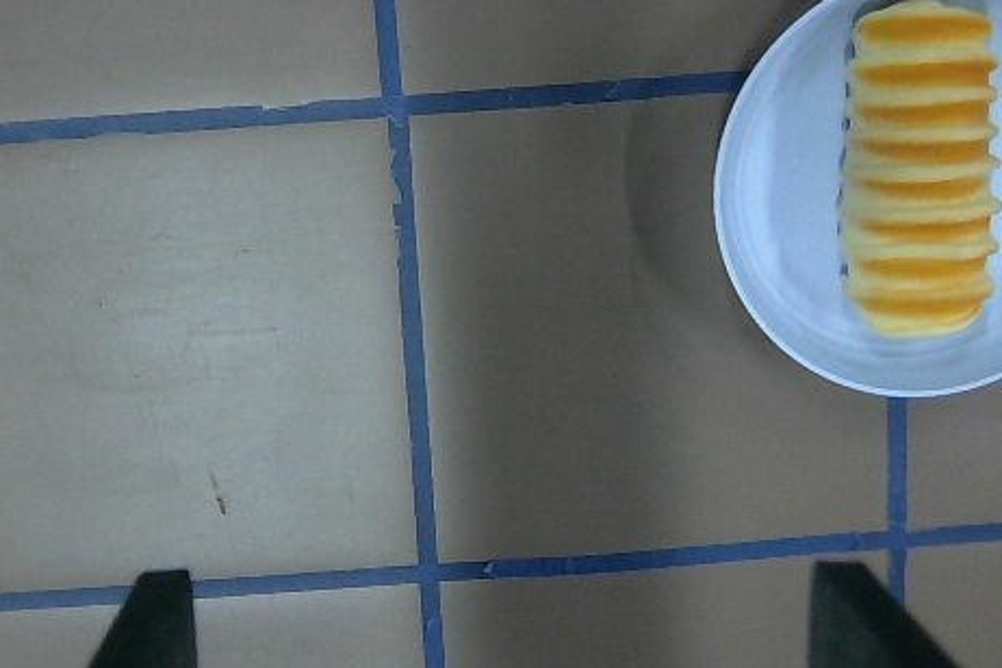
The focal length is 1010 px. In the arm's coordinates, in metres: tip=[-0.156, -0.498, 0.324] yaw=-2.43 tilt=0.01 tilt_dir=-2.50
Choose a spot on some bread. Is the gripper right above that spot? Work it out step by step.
Bread: at (922, 200)
Going straight down, the gripper lands at: (438, 265)
Error right in the image ≈ 0.213 m
Error up in the image ≈ 0.031 m
Image right, in the arm's axes = (cos(yaw), sin(yaw)) = (cos(-2.43), sin(-2.43)) = (-0.757, -0.653)
Image up, in the arm's axes = (-sin(yaw), cos(yaw)) = (0.653, -0.757)
Move = error right × image right + error up × image up = 0.213 × (-0.757, -0.653) + 0.031 × (0.653, -0.757) = (-0.141, -0.163) m
Goal = tip + move = (-0.156, -0.498) + (-0.141, -0.163) = (-0.297, -0.661) m
Distance to move = √((-0.141)² + (-0.163)²) = 0.216 m
Lined up (within 0.02 m)? 0.216 ≥ 0.02, so no
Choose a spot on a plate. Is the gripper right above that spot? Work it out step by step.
Plate: at (781, 200)
Going straight down, the gripper lands at: (438, 265)
Error right in the image ≈ 0.166 m
Error up in the image ≈ 0.029 m
Image right, in the arm's axes = (cos(yaw), sin(yaw)) = (cos(-2.43), sin(-2.43)) = (-0.757, -0.653)
Image up, in the arm's axes = (-sin(yaw), cos(yaw)) = (0.653, -0.757)
Move = error right × image right + error up × image up = 0.166 × (-0.757, -0.653) + 0.029 × (0.653, -0.757) = (-0.107, -0.130) m
Goal = tip + move = (-0.156, -0.498) + (-0.107, -0.130) = (-0.263, -0.628) m
Distance to move = √((-0.107)² + (-0.130)²) = 0.168 m
Lined up (within 0.02 m)? 0.168 ≥ 0.02, so no
